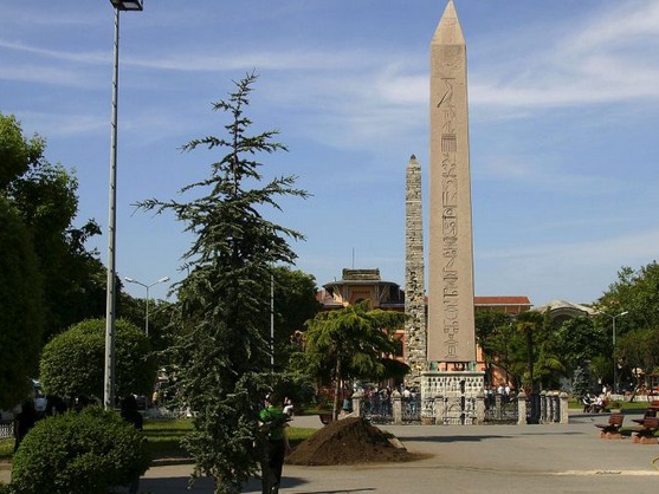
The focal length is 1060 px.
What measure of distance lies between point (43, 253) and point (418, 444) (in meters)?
11.4

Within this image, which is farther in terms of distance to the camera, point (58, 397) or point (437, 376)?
point (437, 376)

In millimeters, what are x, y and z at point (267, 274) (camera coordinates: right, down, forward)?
(-780, 353, 13433)

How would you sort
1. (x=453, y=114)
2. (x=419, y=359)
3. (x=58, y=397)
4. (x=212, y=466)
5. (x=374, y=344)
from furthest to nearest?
(x=419, y=359) → (x=374, y=344) → (x=453, y=114) → (x=58, y=397) → (x=212, y=466)

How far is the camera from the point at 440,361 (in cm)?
3519

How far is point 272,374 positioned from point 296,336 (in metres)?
48.2

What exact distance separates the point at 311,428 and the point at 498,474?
19.2 meters

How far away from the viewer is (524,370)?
7664 cm

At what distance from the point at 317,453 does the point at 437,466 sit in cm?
268

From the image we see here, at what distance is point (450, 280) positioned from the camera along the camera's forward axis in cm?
3462

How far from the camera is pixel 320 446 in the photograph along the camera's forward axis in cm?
2276

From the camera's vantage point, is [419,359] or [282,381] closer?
[282,381]

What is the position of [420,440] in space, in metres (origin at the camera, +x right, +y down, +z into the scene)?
(2.57, 5.46, 29.77)

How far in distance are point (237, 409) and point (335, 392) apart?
26.2 m

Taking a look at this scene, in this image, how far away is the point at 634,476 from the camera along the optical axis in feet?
62.2

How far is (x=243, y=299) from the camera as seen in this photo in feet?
43.1

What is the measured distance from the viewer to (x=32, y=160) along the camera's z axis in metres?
29.6

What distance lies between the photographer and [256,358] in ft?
44.1

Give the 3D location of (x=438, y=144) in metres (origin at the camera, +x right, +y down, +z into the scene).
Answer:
(3.58, -3.37, 34.70)

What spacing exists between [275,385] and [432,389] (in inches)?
1047

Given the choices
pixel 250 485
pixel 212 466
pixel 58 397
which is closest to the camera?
pixel 212 466

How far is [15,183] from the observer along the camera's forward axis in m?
29.1

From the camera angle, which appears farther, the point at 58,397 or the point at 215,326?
the point at 58,397
